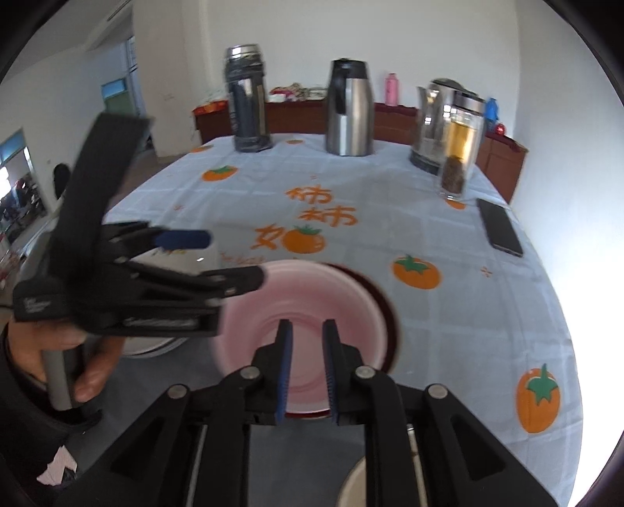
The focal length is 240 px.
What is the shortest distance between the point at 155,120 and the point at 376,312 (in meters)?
4.361

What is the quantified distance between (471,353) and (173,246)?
0.985 feet

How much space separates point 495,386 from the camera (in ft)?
0.508

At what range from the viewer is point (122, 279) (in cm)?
9.3

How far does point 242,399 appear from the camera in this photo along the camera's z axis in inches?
2.54

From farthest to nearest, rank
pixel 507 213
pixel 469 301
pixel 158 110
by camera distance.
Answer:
pixel 158 110 → pixel 507 213 → pixel 469 301

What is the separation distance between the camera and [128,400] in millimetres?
161

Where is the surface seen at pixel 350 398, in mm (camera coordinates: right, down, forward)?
(15, 44, 71)

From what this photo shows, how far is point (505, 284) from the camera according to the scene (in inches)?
9.45

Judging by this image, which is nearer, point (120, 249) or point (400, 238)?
point (120, 249)

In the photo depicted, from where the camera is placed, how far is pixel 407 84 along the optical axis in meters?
1.683

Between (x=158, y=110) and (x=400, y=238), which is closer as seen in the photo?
(x=400, y=238)

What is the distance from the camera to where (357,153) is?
1.793 feet

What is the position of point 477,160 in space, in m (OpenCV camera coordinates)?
(1.596, -0.995, 1.628)

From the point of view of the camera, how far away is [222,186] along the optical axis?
1.506ft

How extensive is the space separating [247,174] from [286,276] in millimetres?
390

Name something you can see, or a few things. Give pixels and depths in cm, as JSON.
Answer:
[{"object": "pink bowl", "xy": [304, 308], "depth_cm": 19.8}]

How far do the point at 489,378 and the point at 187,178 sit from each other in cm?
68.6
